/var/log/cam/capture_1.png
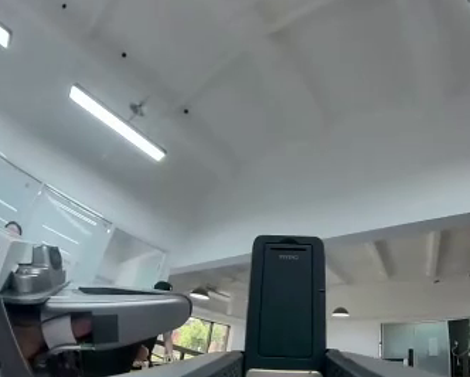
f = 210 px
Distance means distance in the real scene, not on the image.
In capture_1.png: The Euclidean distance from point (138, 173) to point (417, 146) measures 3.67m.
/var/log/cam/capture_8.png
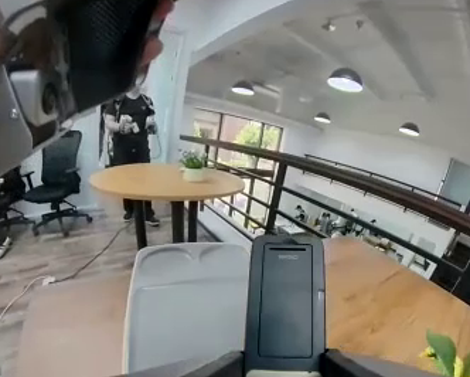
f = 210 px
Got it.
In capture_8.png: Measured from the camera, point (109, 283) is 0.38m away.
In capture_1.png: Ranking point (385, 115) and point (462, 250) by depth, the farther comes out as point (462, 250).
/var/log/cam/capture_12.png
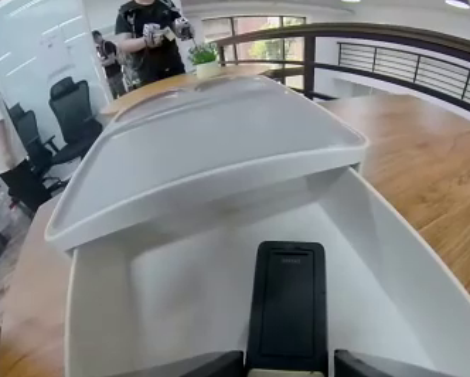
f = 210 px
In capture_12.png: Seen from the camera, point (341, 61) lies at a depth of 5.65m.
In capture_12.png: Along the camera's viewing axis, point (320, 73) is 5.55m out.
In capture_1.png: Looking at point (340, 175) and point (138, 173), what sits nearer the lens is point (340, 175).
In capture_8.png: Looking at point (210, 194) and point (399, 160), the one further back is point (399, 160).
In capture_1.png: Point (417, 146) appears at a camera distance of 1.61m.
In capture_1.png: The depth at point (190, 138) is 3.25m.
